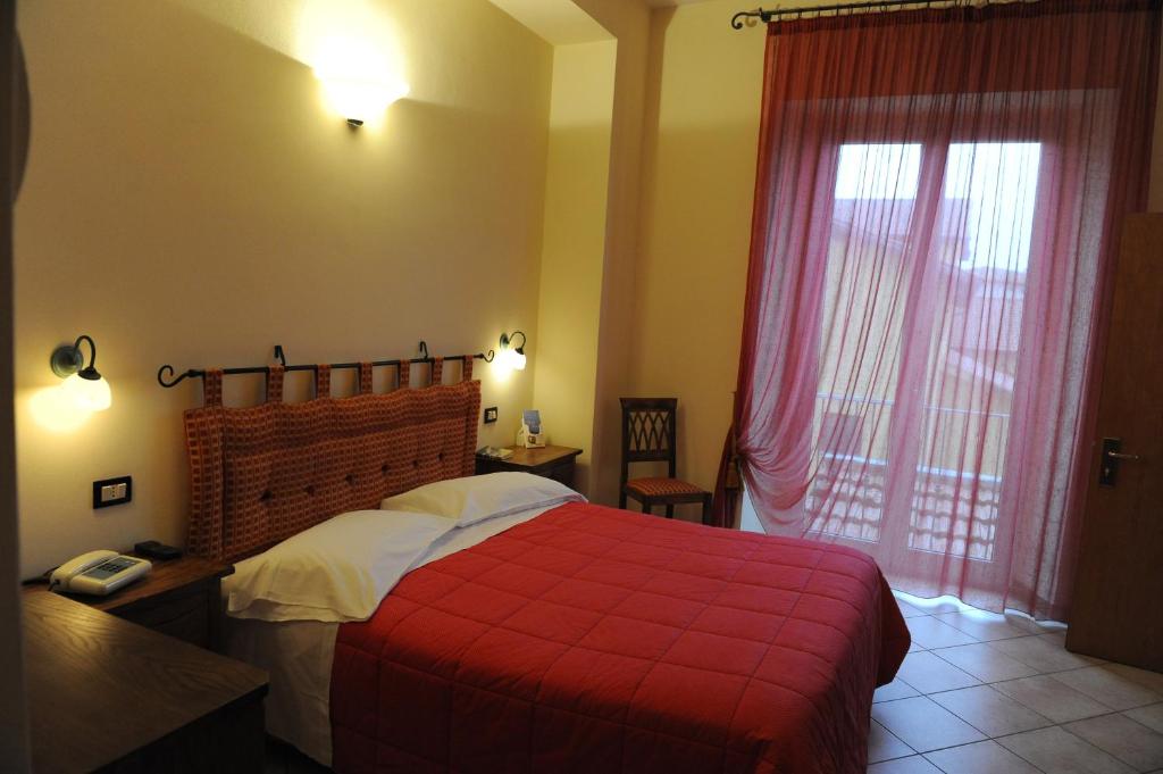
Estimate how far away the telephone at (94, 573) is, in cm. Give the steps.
Opposite edges: (50, 573), (148, 573)
Physical size across the view ≈ 25.2 cm
Size in pixels = 148 - 50 = 98 px
Focal length ≈ 750 px
Distance = focal length · physical size / size in pixels = 750 · 25.2 / 98 = 192.9 cm
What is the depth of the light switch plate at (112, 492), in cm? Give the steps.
Opposite edges: (92, 495), (133, 488)
Physical size across the view ≈ 11.9 cm
Size in pixels = √((133 - 92)² + (495 - 488)²) = 42 px
Distance = focal length · physical size / size in pixels = 750 · 11.9 / 42 = 212.5 cm
